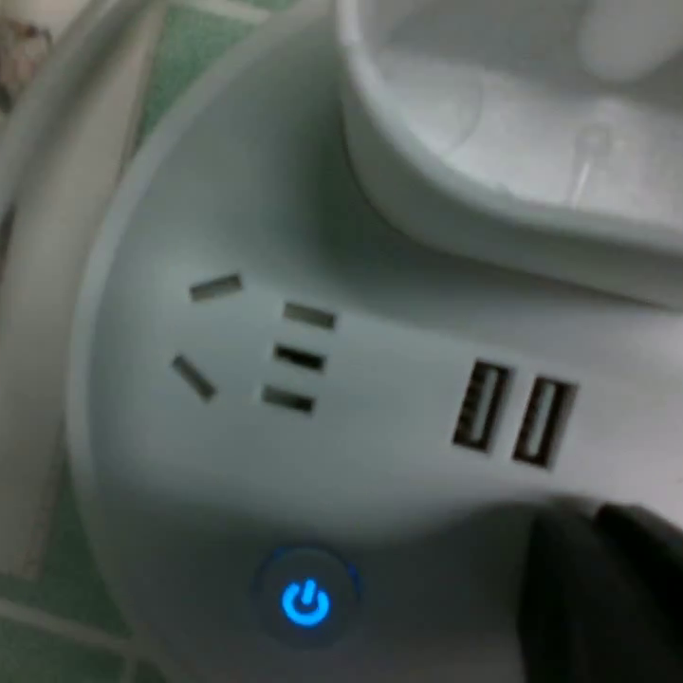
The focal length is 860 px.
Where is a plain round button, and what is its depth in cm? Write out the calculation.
Position in the image: (305, 596)
Edge pixels: (254, 598), (359, 598)
Size in pixels = 359 - 254 = 105 px
Actual size: about 1.5 cm
Depth = focal length * actual size / size in pixels = 860 * 1.5 / 105 = 12.3 cm
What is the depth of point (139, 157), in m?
0.126
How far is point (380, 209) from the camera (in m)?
0.116
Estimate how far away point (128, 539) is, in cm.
13.2
